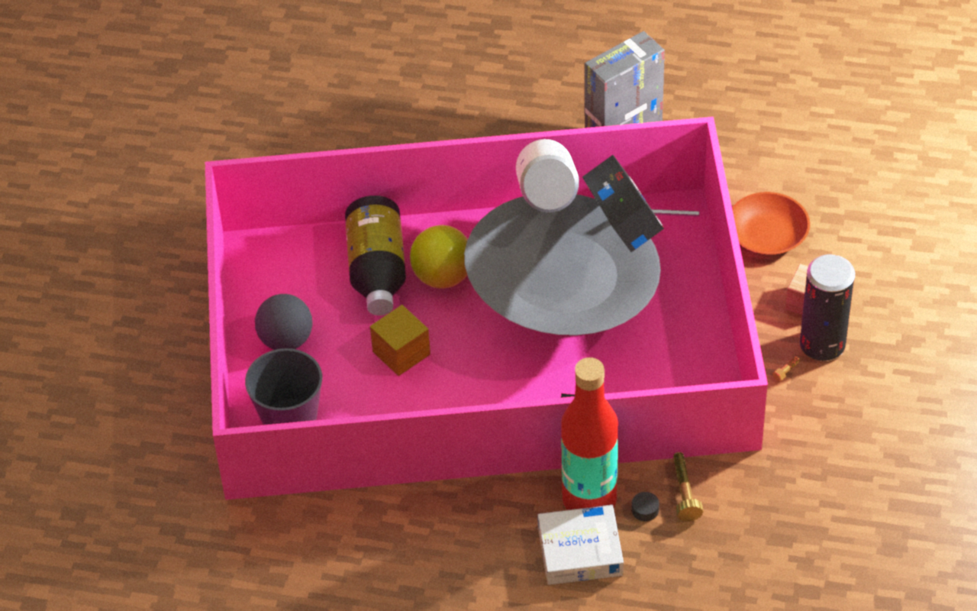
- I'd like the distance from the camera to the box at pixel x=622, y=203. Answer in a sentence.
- The distance from the camera to the box at pixel x=622, y=203 is 2.84 m.
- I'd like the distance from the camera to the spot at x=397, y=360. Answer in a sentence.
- The distance from the camera to the spot at x=397, y=360 is 2.90 m.
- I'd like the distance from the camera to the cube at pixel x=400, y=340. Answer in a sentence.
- The distance from the camera to the cube at pixel x=400, y=340 is 2.90 m.
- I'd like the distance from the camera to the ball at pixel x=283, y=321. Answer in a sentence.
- The distance from the camera to the ball at pixel x=283, y=321 is 2.90 m.
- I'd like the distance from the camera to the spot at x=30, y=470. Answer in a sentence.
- The distance from the camera to the spot at x=30, y=470 is 2.86 m.
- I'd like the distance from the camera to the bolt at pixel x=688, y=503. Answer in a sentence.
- The distance from the camera to the bolt at pixel x=688, y=503 is 2.77 m.
